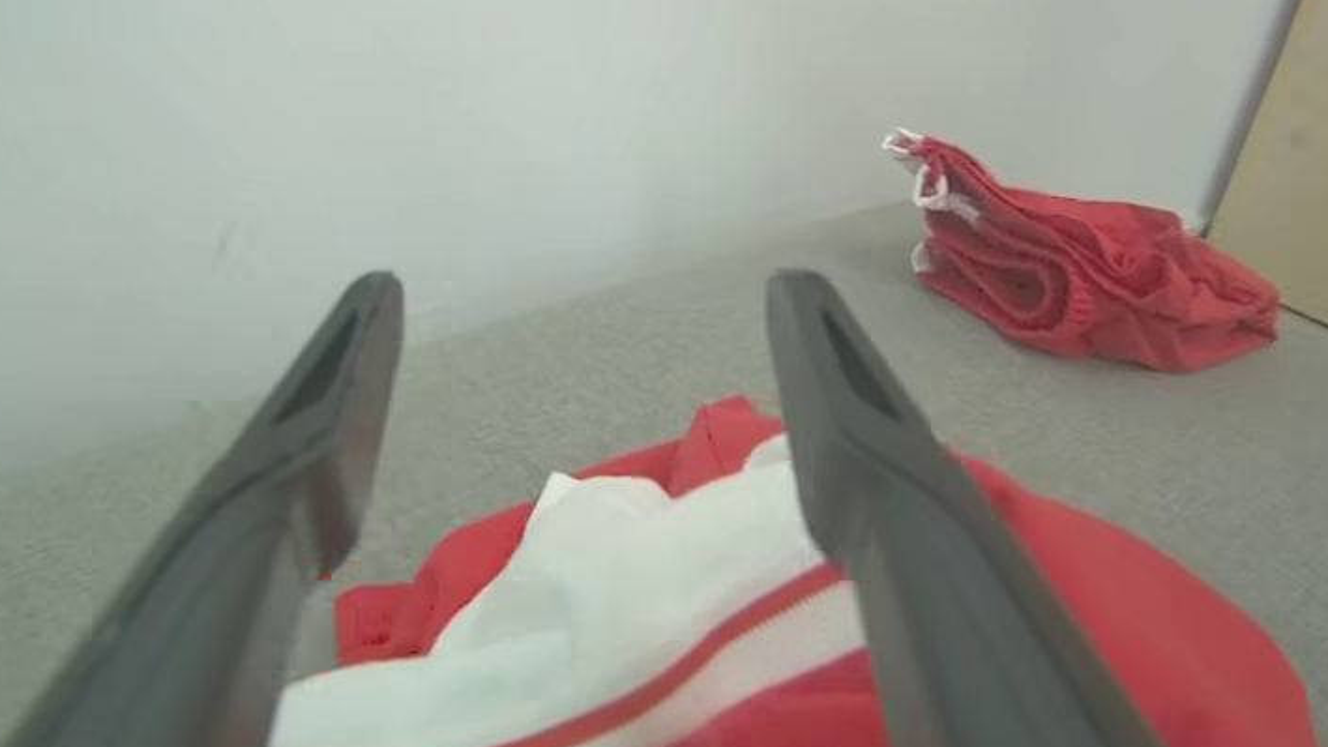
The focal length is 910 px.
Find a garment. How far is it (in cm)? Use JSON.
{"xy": [1091, 279], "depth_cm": 38.4}
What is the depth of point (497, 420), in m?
0.341
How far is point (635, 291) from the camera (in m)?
0.445
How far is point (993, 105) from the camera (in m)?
0.827
